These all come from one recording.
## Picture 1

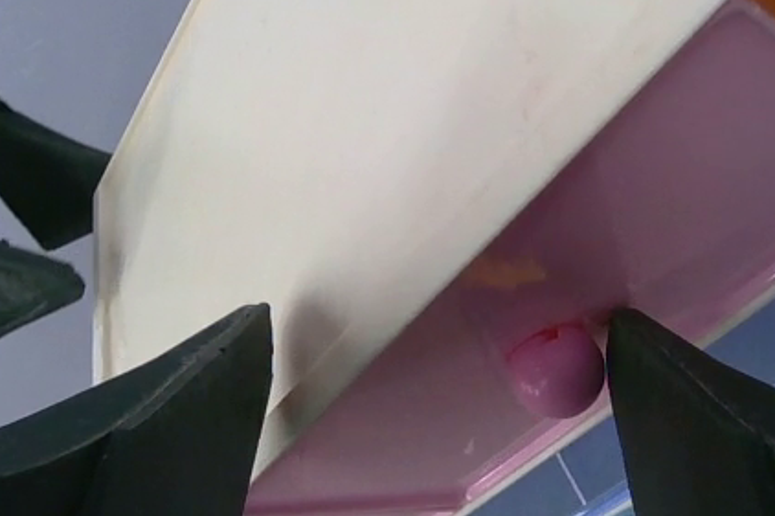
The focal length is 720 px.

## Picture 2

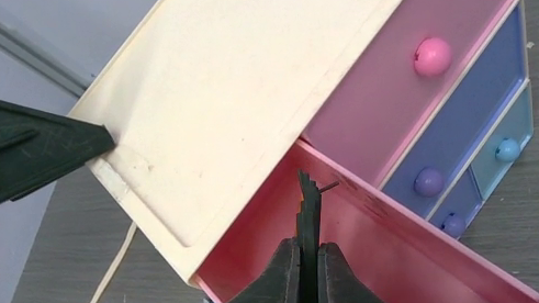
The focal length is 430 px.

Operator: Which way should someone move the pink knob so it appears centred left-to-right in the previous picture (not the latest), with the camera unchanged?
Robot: left
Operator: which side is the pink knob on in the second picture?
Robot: right
